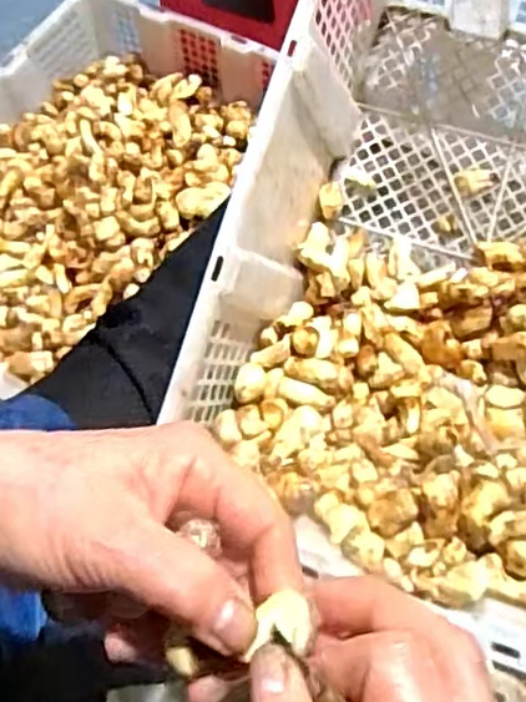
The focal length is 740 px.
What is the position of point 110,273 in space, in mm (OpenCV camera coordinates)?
(-166, -93, 830)

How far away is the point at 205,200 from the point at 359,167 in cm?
24.4

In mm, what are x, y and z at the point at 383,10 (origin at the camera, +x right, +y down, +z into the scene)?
(107, -306, 614)

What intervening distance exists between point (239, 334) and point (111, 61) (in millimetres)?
536

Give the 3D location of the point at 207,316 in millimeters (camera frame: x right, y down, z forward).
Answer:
(-36, -28, 498)

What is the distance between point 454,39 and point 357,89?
0.100 m

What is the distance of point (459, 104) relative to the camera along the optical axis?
2.034ft

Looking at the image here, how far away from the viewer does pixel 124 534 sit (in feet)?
0.843

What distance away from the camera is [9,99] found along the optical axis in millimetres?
844

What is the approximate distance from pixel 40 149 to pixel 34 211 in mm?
79

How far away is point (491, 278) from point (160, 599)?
0.420 meters

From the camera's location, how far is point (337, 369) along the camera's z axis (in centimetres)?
58.6

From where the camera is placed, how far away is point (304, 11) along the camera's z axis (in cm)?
47.7

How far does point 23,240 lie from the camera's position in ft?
2.805

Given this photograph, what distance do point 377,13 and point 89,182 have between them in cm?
38.4

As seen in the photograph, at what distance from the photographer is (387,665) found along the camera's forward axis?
0.696 ft

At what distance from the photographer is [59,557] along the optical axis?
0.853ft

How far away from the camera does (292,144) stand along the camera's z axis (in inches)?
20.98
